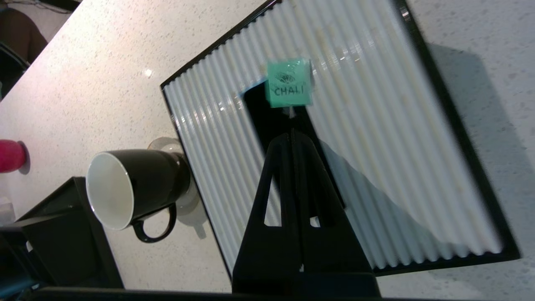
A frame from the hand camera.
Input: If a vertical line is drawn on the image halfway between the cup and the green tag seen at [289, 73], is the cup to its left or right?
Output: left
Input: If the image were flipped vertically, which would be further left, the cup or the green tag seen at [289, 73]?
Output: the cup
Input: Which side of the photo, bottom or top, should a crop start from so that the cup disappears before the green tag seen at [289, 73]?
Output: bottom
